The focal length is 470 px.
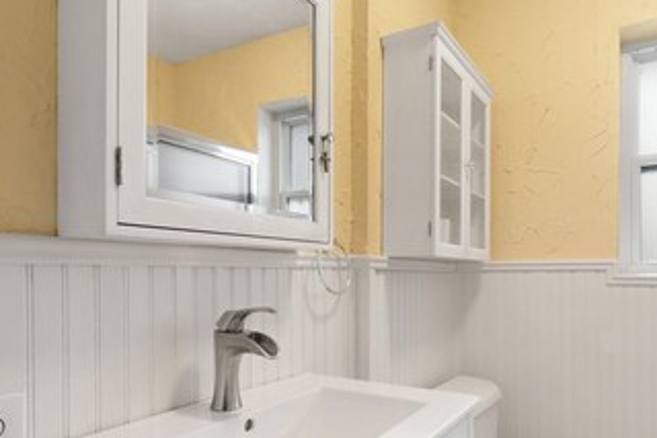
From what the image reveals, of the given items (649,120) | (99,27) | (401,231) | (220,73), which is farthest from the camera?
(649,120)

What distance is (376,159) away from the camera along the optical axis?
4.69 feet

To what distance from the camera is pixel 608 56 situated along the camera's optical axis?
1643 millimetres

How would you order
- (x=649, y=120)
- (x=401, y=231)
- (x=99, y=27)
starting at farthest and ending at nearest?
(x=649, y=120), (x=401, y=231), (x=99, y=27)

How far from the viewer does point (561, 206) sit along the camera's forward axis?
5.45ft

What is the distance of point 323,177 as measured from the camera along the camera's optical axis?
3.59 ft

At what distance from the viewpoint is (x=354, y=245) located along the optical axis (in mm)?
1359

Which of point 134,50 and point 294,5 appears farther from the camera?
point 294,5

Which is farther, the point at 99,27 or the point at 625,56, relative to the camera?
the point at 625,56

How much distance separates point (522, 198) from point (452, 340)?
2.01ft

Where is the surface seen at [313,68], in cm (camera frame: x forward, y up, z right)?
(111, 32, -2)

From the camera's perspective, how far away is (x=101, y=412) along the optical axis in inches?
30.7

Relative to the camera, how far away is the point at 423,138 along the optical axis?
1.37 m

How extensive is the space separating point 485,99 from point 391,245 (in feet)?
2.44

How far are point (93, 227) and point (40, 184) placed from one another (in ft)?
0.37

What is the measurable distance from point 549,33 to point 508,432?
5.02 feet

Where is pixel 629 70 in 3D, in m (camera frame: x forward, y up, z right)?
(1.75, 0.57, 1.18)

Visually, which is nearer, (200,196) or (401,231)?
(200,196)

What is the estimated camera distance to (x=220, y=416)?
835 mm

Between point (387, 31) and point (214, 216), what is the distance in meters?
0.97

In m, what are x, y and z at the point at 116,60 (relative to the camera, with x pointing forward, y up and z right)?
(0.73, 0.20, -0.27)

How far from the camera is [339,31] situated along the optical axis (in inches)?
55.9

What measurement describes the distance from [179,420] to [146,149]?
440mm
